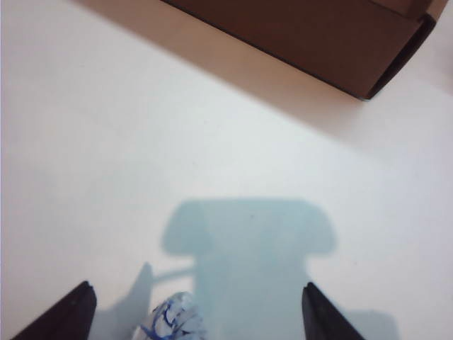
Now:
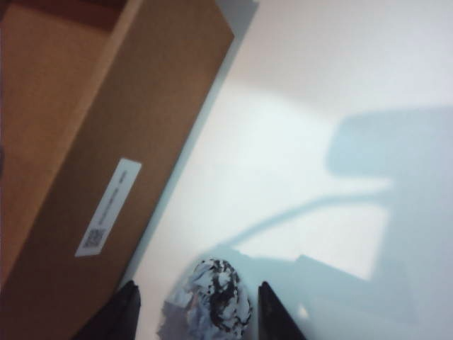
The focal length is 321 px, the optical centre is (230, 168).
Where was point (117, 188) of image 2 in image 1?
out of view
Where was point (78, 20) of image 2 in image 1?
out of view
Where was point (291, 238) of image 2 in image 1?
out of view
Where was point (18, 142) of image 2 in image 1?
out of view
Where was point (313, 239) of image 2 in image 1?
out of view
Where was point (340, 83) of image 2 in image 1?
out of view
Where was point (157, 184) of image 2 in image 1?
out of view
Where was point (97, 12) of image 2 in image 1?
out of view
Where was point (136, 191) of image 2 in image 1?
out of view
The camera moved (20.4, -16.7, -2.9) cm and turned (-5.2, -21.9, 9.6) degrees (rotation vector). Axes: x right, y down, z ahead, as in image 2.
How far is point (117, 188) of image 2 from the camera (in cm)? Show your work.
In image 1: out of view, so can't triangulate
Estimated depth ≈ 13.4 cm
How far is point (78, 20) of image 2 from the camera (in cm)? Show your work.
In image 1: out of view, so can't triangulate
Estimated depth ≈ 21.3 cm
